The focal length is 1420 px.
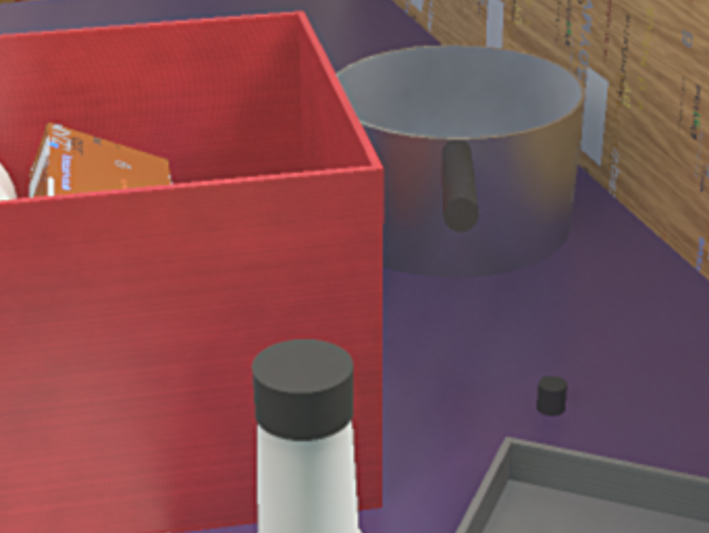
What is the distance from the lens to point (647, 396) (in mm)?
949

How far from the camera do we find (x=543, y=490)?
0.854 metres

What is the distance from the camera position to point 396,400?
0.947 m

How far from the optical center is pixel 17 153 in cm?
96.8

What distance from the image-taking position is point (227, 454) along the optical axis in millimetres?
805

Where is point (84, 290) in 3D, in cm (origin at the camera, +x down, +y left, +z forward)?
(1.3, 14.1, 74.0)

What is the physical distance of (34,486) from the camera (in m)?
0.790

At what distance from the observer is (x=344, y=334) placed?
0.782m

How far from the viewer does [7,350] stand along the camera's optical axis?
2.453 ft

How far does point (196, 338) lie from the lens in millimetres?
766
